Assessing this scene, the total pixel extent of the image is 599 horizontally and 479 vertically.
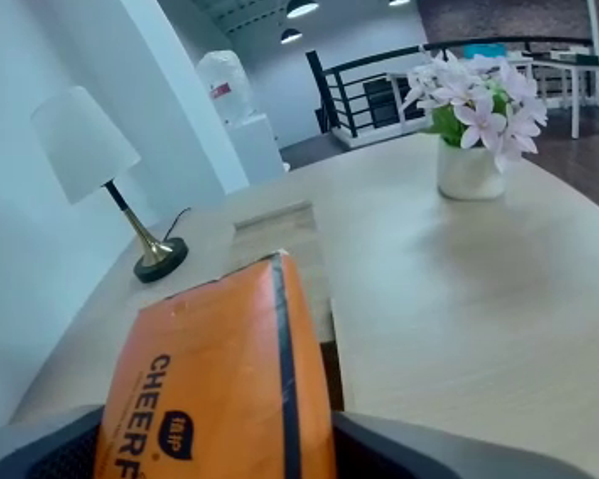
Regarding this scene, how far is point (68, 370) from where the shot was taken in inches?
11.30

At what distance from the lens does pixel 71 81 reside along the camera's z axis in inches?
24.41

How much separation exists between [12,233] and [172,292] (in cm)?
42.4

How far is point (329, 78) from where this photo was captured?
3732mm

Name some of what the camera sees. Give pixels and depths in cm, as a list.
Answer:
- orange tissue pack (220, 466): 5.5 cm

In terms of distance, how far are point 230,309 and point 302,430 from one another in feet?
0.174

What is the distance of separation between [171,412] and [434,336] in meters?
0.237

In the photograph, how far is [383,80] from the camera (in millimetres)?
3320

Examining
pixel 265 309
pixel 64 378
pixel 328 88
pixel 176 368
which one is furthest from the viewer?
pixel 328 88

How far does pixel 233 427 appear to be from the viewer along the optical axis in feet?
0.209

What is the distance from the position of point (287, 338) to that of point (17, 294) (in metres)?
0.622

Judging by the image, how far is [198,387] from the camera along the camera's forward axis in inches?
2.82

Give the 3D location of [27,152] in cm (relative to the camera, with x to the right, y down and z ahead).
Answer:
(-66.7, -27.3, 41.8)

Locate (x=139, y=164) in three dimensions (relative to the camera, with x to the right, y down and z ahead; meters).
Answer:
(-0.636, -0.339, 0.913)

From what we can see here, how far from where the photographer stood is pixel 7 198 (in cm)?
34.3

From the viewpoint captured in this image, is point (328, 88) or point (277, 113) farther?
point (277, 113)

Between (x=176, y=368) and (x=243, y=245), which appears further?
(x=243, y=245)

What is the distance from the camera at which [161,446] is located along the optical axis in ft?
0.183
